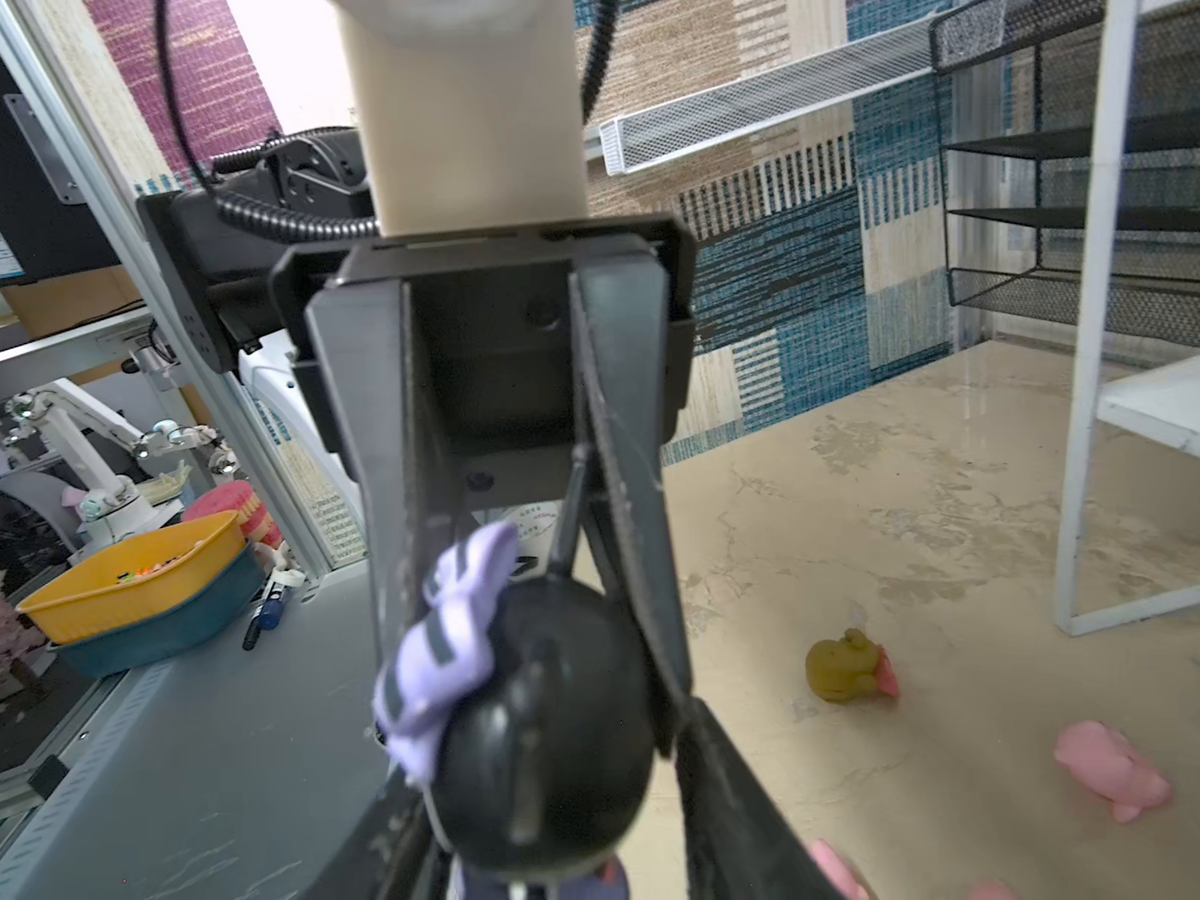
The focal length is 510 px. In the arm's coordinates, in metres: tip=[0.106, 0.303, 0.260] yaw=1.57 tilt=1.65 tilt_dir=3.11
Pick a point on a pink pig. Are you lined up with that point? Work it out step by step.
Pink pig: at (1113, 767)
Spot straight below the gripper: below the picture
Error right in the picture ≈ 0.210 m
Error up in the picture ≈ 0.098 m
Picture right, in the arm's axes = (cos(yaw), sin(yaw)) = (cos(1.57), sin(1.57)) = (0.001, 1.000)
Picture up, in the arm's axes = (-sin(yaw), cos(yaw)) = (-1.000, 0.001)
Move = error right × picture right + error up × picture up = 0.210 × (0.001, 1.000) + 0.098 × (-1.000, 0.001) = (-0.098, 0.210) m
Target = tip + move = (0.106, 0.303) + (-0.098, 0.210) = (0.008, 0.513) m
Length of the move = √((-0.098)² + 0.210²) = 0.232 m
Lined up (within 0.02 m)? 0.232 ≥ 0.02, so no
